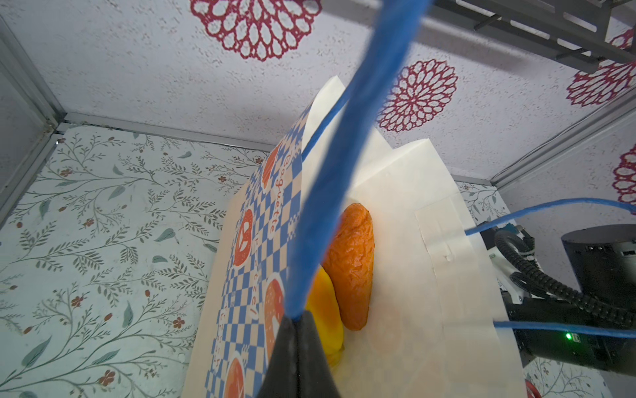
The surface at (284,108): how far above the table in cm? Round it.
8 centimeters
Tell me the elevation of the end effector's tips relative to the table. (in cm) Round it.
30 centimeters
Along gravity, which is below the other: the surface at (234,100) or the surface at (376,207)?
The surface at (234,100)
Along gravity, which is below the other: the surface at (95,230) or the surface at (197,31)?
The surface at (95,230)
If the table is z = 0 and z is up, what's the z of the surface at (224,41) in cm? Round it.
19 centimeters
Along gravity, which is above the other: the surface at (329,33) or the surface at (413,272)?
The surface at (329,33)
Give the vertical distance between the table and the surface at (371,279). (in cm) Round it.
15 centimeters
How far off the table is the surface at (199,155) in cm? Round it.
0 centimeters
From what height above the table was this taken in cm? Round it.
40 centimeters
